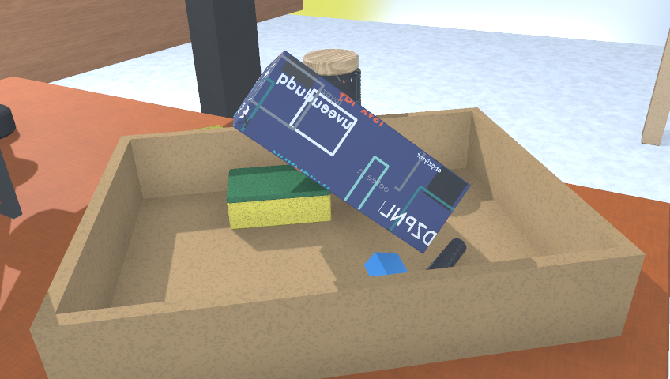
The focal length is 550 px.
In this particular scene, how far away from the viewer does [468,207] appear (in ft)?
1.90

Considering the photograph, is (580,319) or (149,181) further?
(149,181)

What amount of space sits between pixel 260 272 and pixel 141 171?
0.20 m

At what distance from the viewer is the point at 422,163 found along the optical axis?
1.252 feet

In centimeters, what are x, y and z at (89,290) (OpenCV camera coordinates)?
(-18.1, 7.5, 40.4)

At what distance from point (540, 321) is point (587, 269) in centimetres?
5.0

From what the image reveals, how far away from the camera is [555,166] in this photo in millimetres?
2441

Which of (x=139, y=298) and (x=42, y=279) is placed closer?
(x=139, y=298)

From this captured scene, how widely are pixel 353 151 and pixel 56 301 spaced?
8.42 inches

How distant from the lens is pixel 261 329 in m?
0.35

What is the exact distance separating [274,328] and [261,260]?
15.3cm

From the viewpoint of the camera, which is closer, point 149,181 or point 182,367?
point 182,367

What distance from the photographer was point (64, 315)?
33.5 centimetres

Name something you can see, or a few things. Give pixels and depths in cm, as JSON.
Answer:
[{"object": "sponge", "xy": [275, 197], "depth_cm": 53.7}, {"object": "box", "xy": [349, 151], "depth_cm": 37.1}]

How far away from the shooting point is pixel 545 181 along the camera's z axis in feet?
1.57

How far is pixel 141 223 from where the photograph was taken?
0.56 meters

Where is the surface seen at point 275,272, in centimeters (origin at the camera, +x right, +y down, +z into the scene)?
(-5.3, 7.4, 48.6)

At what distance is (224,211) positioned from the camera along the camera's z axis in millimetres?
583
